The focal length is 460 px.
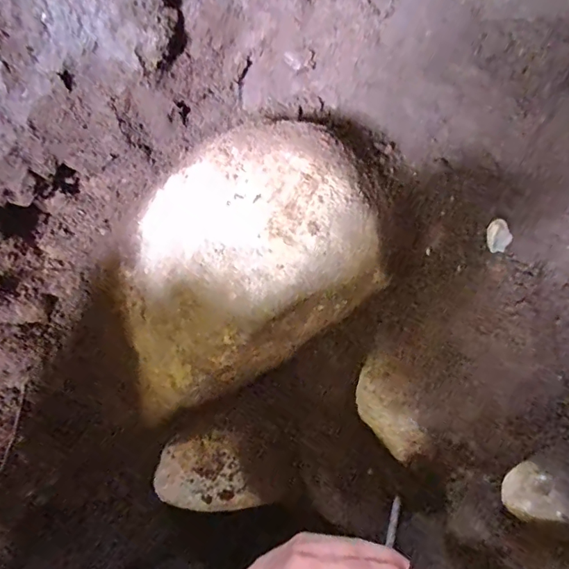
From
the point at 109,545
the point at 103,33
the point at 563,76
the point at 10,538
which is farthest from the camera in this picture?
the point at 109,545

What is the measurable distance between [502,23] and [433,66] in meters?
0.064

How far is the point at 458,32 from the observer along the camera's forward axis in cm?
41.0

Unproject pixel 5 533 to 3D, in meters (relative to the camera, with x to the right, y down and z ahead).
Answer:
(-0.304, 0.272, 0.478)

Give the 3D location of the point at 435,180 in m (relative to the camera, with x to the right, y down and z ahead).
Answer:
(0.155, -0.105, 0.485)

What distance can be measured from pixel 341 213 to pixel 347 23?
0.181 m

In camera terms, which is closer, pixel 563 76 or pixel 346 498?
pixel 563 76

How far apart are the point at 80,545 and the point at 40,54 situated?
51.6cm

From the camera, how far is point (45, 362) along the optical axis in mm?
533

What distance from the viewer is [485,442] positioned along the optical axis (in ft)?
1.309

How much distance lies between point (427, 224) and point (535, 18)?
0.596ft

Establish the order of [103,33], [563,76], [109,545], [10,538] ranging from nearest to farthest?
1. [563,76]
2. [103,33]
3. [10,538]
4. [109,545]

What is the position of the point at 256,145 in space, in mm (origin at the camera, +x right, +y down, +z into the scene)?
(-25, -124, 429)

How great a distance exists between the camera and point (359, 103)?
492 mm

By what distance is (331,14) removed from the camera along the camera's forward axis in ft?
1.429

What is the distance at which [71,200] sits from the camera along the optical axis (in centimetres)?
55.9

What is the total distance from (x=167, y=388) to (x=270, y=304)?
6.58 inches

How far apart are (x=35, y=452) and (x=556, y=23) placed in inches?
24.92

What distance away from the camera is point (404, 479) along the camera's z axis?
1.575 feet

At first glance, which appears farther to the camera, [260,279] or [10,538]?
[10,538]

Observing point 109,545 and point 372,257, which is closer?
point 372,257

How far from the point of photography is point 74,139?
475 millimetres

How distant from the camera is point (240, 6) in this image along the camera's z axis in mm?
452
